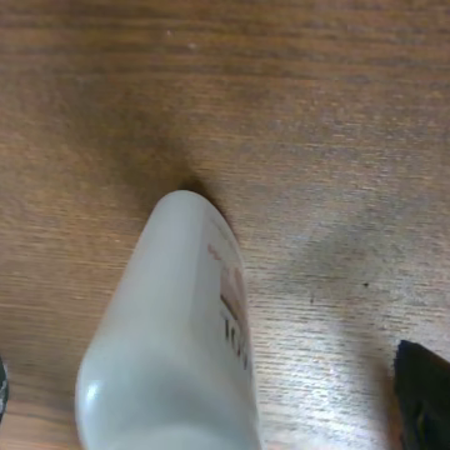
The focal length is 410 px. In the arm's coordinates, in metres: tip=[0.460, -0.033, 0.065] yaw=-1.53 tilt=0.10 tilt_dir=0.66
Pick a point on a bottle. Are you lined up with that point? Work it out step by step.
Bottle: pixel (166, 374)
Going straight down, the gripper lands at: (195, 249)
Error right in the picture ≈ -0.001 m
Error up in the picture ≈ 0.019 m (measured in the arm's xy plane; from this camera angle, the point appears below the landing spot)
Picture right, in the arm's axes = (cos(yaw), sin(yaw)) = (cos(-1.53), sin(-1.53)) = (0.041, -0.999)
Picture up, in the arm's axes = (-sin(yaw), cos(yaw)) = (0.999, 0.041)
Move = error right × picture right + error up × picture up = -0.001 × (0.041, -0.999) + 0.019 × (0.999, 0.041) = (0.019, 0.002) m
Goal = tip + move = (0.460, -0.033) + (0.019, 0.002) = (0.479, -0.031) m
Distance to move = √(0.019² + 0.002²) = 0.019 m
Lined up (within 0.02 m)? 0.019 < 0.02, so yes
